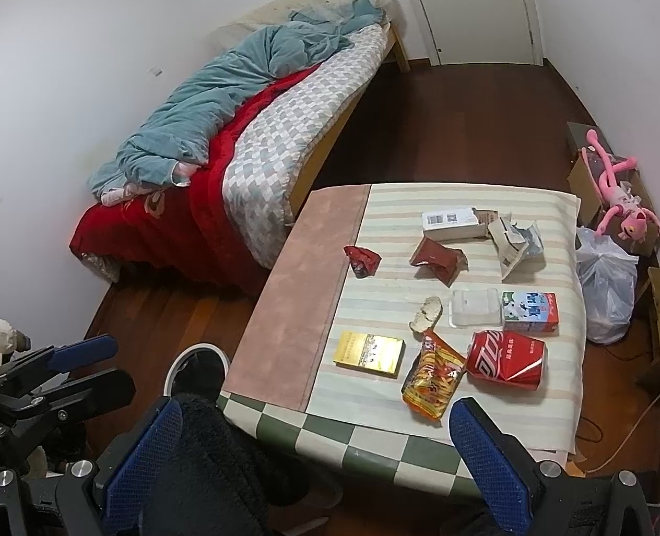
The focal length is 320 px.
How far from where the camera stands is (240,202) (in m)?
0.87

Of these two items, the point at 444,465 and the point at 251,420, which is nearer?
the point at 444,465

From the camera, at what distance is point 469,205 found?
587 mm

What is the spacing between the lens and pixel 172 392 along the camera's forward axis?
811 mm

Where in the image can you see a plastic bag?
(604, 286)

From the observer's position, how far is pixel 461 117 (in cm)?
156.6

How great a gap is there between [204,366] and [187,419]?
1.472 ft

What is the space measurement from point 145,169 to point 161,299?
2.680ft

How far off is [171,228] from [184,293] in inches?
19.50

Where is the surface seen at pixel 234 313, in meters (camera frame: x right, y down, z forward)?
(-0.386, 0.179, 1.251)

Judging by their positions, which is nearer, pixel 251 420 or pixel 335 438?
pixel 335 438

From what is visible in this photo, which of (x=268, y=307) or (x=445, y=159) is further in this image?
(x=445, y=159)

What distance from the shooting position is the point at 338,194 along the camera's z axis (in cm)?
74.5

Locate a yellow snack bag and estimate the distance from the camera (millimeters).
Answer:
(432,380), 400 millimeters

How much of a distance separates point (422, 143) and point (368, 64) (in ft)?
1.58

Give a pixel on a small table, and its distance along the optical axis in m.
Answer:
(296, 286), 0.619 m

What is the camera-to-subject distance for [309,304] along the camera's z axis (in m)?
0.58

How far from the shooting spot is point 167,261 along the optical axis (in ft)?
4.20

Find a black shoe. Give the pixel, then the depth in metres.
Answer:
[194,367], 0.872 metres

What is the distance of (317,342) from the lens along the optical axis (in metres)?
0.53

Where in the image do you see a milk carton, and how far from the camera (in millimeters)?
(530,310), 398 millimeters

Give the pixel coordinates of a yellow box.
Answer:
(369, 352)

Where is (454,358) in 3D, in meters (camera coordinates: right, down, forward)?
(0.178, 0.124, 0.422)
